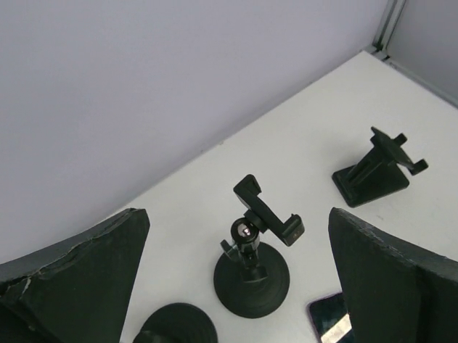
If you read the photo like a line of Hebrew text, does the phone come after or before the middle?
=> before
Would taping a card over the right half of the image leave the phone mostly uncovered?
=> no
